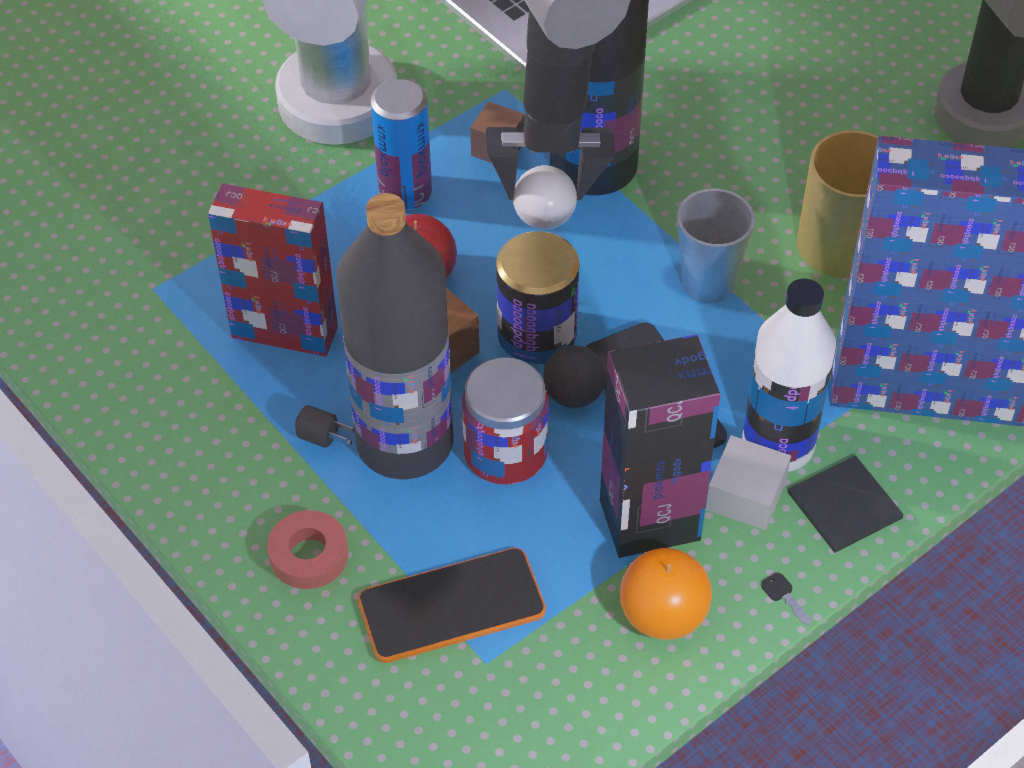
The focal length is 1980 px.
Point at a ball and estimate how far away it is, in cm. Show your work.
Location: (574, 376)
Edges: (574, 345), (574, 407)
Apparent size = 407 - 345 = 62 px
Real size ≈ 5.5 cm
Depth = focal length × real size / apparent size = 1980 × 5.5 / 62 = 175.6 cm
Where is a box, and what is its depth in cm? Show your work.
Location: (657, 444)
Edges: (603, 442), (712, 449)
Apparent size = √((712 - 603)² + (449 - 442)²) = 109 px
Real size ≈ 9.4 cm
Depth = focal length × real size / apparent size = 1980 × 9.4 / 109 = 170.8 cm
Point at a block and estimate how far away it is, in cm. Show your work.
Location: (748, 482)
Edges: (734, 519), (760, 445)
Apparent size = √((760 - 734)² + (519 - 445)²) = 78 px
Real size ≈ 6.9 cm
Depth = focal length × real size / apparent size = 1980 × 6.9 / 78 = 175.2 cm
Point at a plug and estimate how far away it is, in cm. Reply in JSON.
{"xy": [319, 427], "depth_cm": 175.4}
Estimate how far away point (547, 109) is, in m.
1.718
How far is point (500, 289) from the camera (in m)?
1.772
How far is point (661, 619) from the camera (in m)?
1.611
